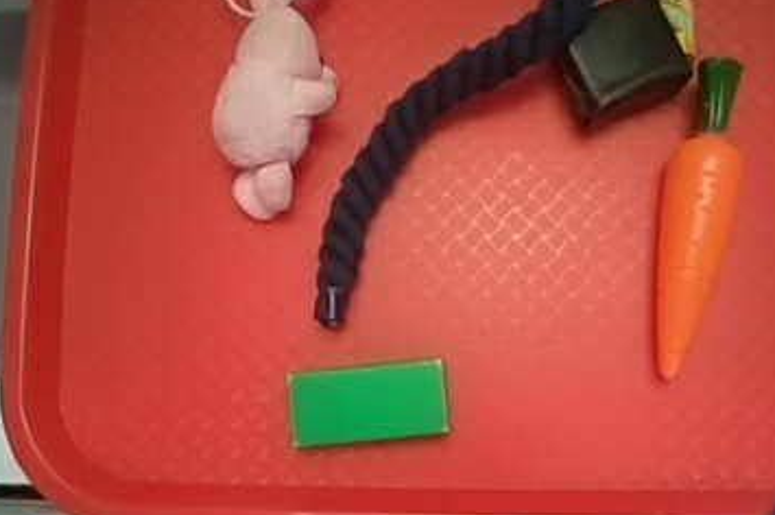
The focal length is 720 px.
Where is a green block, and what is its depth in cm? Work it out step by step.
Position in the image: (370, 404)
Opposite edges: (292, 411), (446, 397)
Size in the image = √((446 - 292)² + (411 - 397)²) = 155 px
Physical size ≈ 5.9 cm
Depth = focal length · physical size / size in the image = 720 · 5.9 / 155 = 27.4 cm
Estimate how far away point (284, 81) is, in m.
0.268
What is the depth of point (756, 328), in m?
0.285
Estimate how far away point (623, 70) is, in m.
0.270
